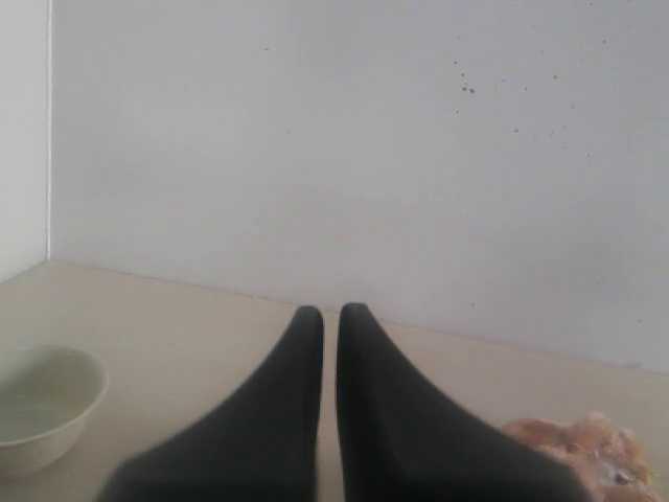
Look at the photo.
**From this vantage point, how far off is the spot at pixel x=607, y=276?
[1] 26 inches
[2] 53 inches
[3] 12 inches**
[1] 26 inches

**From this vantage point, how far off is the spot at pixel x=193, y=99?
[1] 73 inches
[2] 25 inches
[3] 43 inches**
[2] 25 inches

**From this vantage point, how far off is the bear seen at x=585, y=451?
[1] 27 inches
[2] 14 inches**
[2] 14 inches

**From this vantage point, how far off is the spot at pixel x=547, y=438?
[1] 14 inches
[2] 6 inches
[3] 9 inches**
[1] 14 inches

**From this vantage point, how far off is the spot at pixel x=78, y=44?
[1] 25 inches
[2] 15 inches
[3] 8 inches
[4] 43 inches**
[1] 25 inches

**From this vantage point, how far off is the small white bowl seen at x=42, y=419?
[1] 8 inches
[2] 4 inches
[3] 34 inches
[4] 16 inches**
[4] 16 inches

